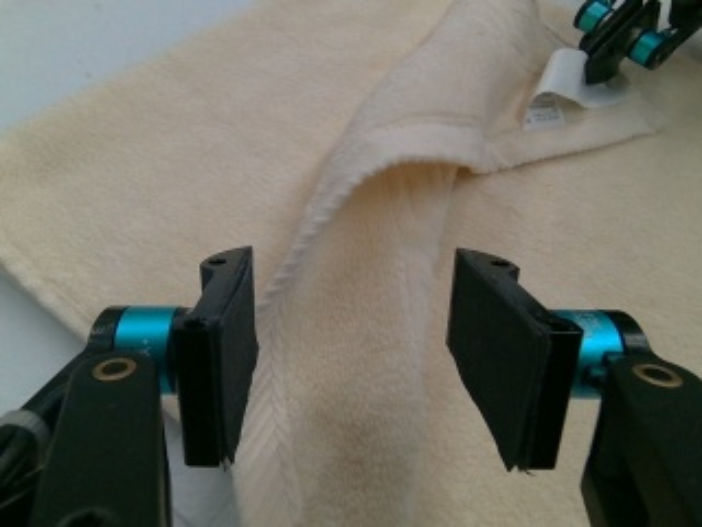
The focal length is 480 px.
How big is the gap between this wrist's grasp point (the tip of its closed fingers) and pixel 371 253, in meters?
0.07

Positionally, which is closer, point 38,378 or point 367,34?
point 38,378

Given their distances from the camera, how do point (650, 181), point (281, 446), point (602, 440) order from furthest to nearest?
1. point (650, 181)
2. point (281, 446)
3. point (602, 440)

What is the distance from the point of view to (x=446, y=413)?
160 millimetres

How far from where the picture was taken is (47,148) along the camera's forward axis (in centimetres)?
18.8

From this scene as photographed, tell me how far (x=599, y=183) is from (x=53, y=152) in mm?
250

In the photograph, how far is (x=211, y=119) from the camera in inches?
8.52

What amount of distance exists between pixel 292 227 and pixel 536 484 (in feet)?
0.40

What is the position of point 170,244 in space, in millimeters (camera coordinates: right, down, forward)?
(-69, -7, 175)

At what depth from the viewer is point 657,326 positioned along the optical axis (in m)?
0.20

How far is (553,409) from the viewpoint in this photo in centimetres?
7.6

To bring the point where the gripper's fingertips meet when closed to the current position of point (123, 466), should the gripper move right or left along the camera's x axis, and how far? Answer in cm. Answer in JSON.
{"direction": "left", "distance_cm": 2.3}

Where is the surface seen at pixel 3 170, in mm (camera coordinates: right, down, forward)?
(-138, -37, 176)

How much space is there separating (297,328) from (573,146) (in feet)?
0.57

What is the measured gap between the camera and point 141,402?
0.06 meters

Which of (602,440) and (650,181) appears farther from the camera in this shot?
(650,181)

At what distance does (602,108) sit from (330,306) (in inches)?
7.74

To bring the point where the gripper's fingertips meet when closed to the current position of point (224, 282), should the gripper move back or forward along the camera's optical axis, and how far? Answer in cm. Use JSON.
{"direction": "back", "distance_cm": 2.9}

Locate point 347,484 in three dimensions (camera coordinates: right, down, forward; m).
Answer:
(-0.001, 0.058, 0.126)

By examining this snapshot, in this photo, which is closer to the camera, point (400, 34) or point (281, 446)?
point (281, 446)

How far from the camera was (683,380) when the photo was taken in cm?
7.0

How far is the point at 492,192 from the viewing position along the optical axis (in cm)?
22.3

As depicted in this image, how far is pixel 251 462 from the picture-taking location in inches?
5.10

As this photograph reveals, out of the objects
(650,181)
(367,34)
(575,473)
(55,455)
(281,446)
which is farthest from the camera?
(367,34)

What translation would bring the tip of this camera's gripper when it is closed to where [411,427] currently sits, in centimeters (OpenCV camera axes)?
(1.8, 4.0, 2.6)

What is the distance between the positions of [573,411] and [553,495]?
30 millimetres

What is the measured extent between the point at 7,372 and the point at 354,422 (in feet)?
0.36
